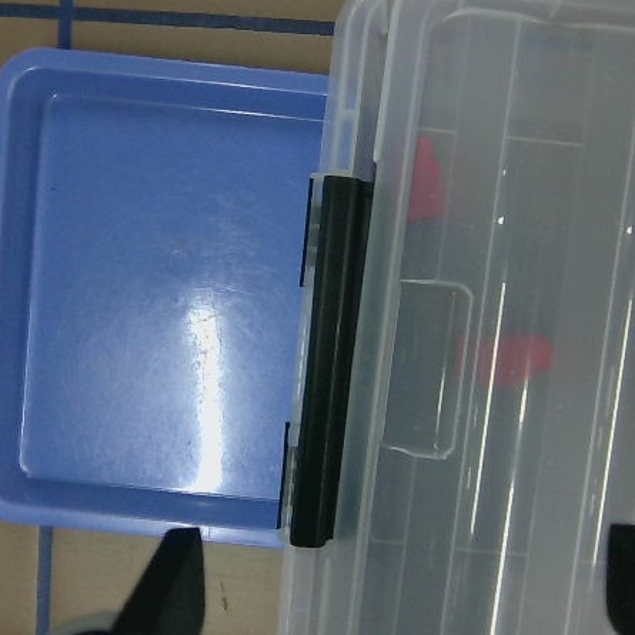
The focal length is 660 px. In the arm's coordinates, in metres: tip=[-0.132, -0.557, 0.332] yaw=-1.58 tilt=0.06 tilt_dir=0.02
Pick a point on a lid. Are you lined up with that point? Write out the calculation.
Lid: at (149, 179)
Spot straight below the gripper: (375, 353)
Gap right in the picture ≈ -0.164 m
Gap up in the picture ≈ 0.128 m
Picture right, in the arm's axes = (cos(yaw), sin(yaw)) = (cos(-1.58), sin(-1.58)) = (-0.009, -1.000)
Picture up, in the arm's axes = (-sin(yaw), cos(yaw)) = (1.000, -0.009)
Move = gap right × picture right + gap up × picture up = -0.164 × (-0.009, -1.000) + 0.128 × (1.000, -0.009) = (0.129, 0.163) m
Target = tip + move = (-0.132, -0.557) + (0.129, 0.163) = (-0.003, -0.394) m
Length of the move = √(0.129² + 0.163²) = 0.208 m
Lined up (within 0.02 m)? 0.208 ≥ 0.02, so no
